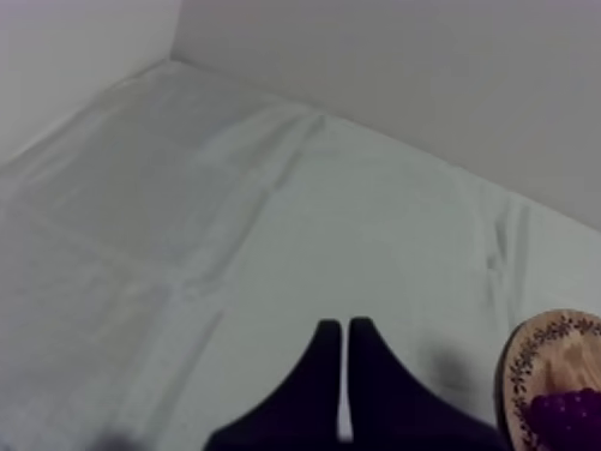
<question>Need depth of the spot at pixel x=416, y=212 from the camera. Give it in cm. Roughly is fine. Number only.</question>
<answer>54</answer>
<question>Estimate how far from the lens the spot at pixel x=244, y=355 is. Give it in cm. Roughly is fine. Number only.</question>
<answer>33</answer>
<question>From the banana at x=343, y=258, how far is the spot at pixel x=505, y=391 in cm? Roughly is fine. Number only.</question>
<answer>banana not visible</answer>
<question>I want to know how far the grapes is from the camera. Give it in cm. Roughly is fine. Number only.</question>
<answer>29</answer>
